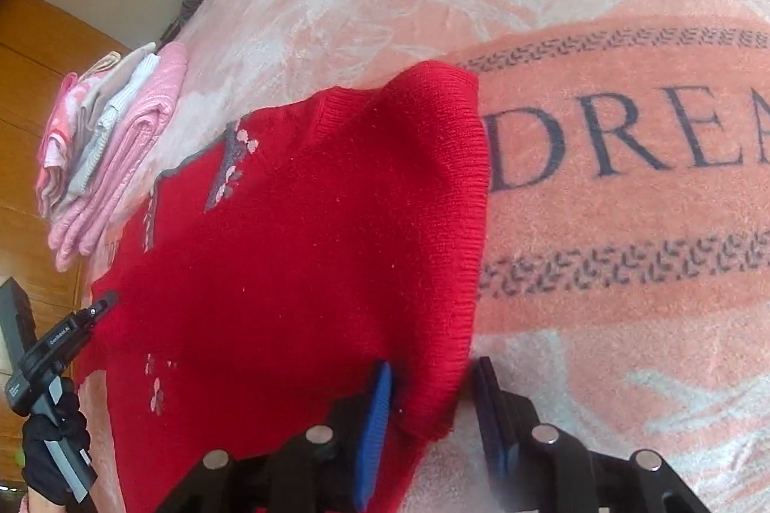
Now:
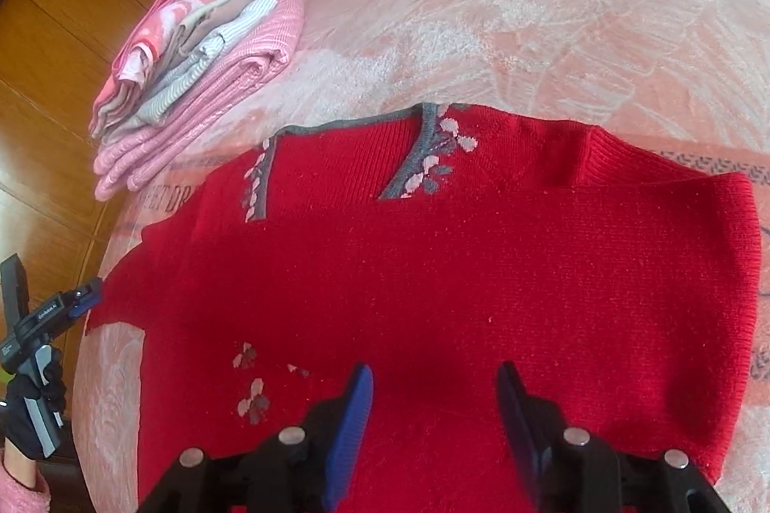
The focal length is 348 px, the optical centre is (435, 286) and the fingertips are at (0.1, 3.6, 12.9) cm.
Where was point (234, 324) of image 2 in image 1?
[142, 340]
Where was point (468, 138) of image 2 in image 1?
[253, 141]
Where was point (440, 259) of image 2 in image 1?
[221, 250]
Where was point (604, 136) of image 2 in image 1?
[339, 93]
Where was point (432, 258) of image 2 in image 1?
[218, 251]
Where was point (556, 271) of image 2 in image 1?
[280, 232]
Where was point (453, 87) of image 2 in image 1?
[257, 99]
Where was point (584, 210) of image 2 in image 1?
[299, 169]
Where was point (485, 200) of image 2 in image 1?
[247, 191]
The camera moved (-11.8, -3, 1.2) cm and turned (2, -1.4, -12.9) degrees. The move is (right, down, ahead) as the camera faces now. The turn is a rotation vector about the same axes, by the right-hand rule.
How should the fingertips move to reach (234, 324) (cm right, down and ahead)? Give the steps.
In image 1: (142, 340)
Lens distortion: too large to triangulate
Depth ~ 22.3 cm
Right of the camera ~ -14.7 cm
Down from the camera ~ 2.7 cm
Offset = (right, down, depth) - fingertips = (-14.7, 2.7, 22.3) - (0.1, 3.6, 12.9) = (-14.8, -0.9, 9.4) cm
Is that point where the fingertips would close? no
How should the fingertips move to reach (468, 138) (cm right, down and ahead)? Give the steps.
In image 1: (253, 141)
Lens distortion: too large to triangulate
Depth ~ 20.1 cm
Right of the camera ~ 2.1 cm
Down from the camera ~ -9.2 cm
Offset = (right, down, depth) - fingertips = (2.1, -9.2, 20.1) - (0.1, 3.6, 12.9) = (2.0, -12.8, 7.2) cm
Is that point where the fingertips would close? no
